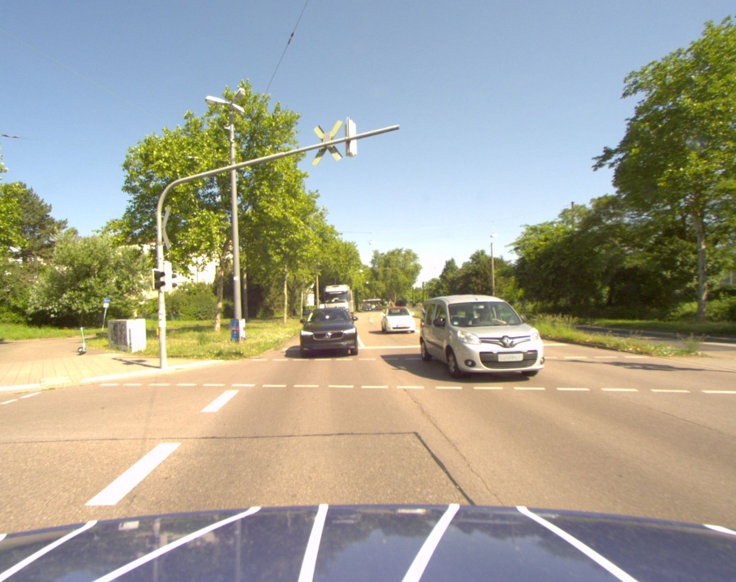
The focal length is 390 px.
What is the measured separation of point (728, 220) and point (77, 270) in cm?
4558

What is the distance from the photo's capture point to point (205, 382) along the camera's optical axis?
9068 millimetres

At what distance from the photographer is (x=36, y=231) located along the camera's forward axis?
39687 millimetres

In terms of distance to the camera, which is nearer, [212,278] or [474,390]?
[474,390]

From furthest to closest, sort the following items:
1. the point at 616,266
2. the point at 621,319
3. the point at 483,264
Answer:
the point at 483,264
the point at 616,266
the point at 621,319

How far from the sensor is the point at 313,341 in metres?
11.7

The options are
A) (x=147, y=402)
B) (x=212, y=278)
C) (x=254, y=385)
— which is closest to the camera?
(x=147, y=402)

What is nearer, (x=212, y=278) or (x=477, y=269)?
(x=212, y=278)

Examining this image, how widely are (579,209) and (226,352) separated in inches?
1291

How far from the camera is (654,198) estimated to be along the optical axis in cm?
1988

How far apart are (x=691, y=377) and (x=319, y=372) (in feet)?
26.5

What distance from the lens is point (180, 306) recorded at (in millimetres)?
43474

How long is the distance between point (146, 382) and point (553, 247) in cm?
3158

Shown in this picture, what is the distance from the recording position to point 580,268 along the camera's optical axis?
3258 cm

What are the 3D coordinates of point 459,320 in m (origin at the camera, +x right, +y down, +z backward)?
(2.55, 0.88, -11.60)

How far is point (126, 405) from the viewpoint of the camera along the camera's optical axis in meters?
6.87

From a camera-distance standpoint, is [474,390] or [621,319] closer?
[474,390]

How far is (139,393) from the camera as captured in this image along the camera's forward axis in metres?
7.94

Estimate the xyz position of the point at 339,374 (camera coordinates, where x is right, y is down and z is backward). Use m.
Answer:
(-0.79, 2.17, -9.81)

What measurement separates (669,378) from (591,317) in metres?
27.2

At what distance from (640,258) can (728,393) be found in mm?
24218

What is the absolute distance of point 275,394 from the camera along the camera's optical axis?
7.58 metres

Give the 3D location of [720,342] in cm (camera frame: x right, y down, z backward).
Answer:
(1336, 206, -1651)
